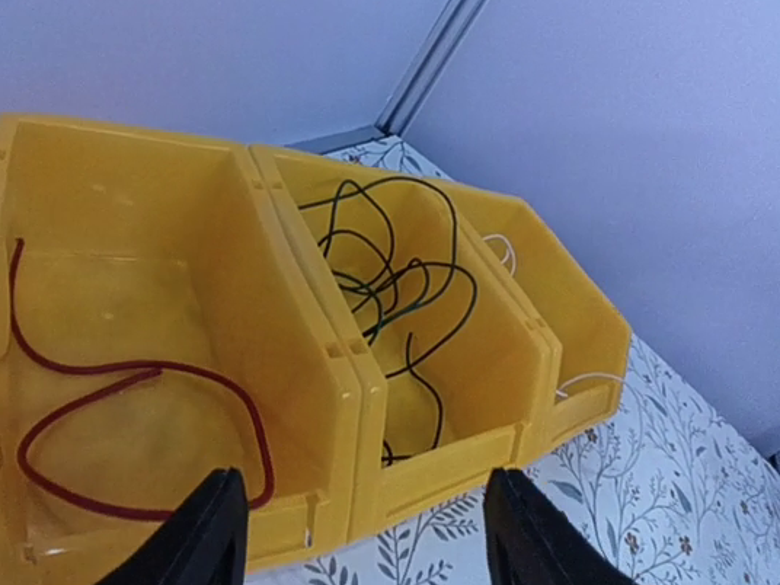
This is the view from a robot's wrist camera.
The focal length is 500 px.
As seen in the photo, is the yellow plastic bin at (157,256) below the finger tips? No.
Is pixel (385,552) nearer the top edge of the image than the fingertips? No.
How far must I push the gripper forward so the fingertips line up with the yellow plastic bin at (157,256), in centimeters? Still 15.2cm.
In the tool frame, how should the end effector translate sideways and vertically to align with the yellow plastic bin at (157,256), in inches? Move the gripper 4.3in to the left and 0.9in down.
